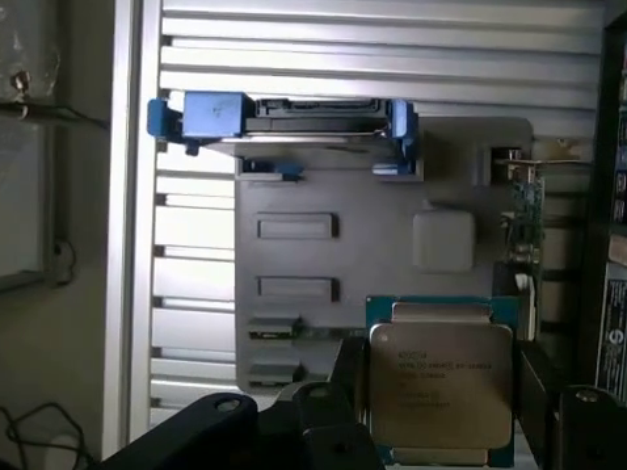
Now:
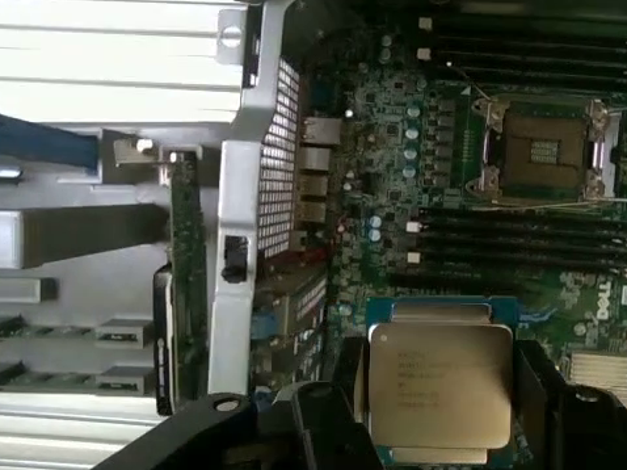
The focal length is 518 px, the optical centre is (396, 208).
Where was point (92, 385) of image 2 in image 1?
hidden
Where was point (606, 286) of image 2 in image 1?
out of view
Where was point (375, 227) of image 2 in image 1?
out of view
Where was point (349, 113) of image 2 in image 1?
out of view
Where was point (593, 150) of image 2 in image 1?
out of view
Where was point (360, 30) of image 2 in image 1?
out of view
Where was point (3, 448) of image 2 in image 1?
hidden
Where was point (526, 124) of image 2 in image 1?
out of view
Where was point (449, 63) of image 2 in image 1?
out of view
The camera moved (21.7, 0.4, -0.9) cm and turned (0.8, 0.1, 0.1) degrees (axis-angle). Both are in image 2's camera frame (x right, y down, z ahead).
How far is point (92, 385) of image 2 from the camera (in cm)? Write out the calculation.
Same point in image 1: hidden, so can't triangulate
Depth ≈ 37.3 cm
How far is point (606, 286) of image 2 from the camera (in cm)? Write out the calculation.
Same point in image 1: out of view, so can't triangulate
Depth ≈ 35.8 cm
